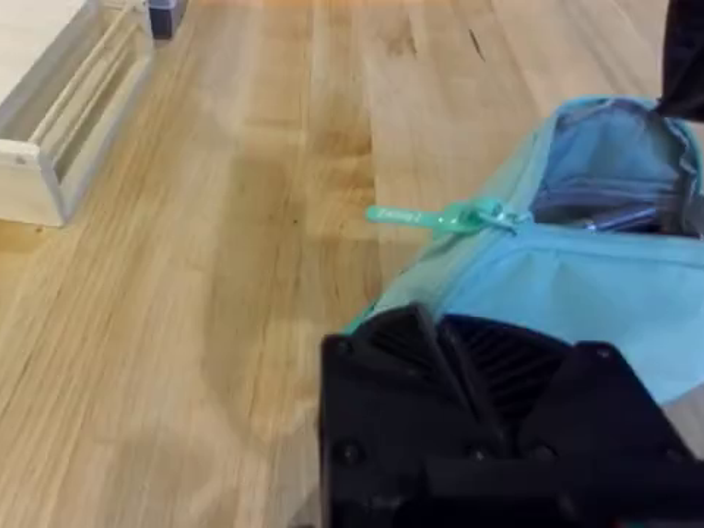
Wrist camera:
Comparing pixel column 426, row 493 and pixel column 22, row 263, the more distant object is pixel column 22, row 263.
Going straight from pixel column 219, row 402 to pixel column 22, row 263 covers 13.4 cm.
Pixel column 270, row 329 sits 27.1 cm from the camera.
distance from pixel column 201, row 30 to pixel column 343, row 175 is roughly 20.7 cm
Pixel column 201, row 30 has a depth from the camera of 44.8 cm.
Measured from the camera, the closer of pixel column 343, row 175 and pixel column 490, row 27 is pixel column 343, row 175.
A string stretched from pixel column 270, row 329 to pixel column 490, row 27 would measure 40.4 cm.
